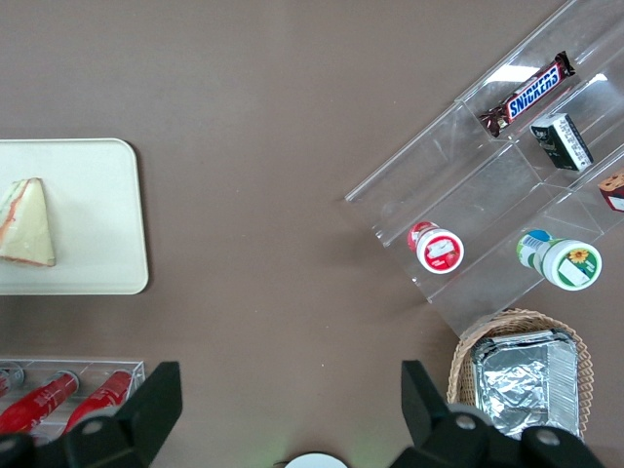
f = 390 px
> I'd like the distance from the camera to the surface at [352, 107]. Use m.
0.572m.
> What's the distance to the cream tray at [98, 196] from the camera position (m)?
0.607m.
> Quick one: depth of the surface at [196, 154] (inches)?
23.3in.
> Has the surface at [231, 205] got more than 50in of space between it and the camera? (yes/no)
No.
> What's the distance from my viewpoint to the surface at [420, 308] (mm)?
636mm.
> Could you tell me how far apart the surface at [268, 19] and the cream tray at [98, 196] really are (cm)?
37.1cm.
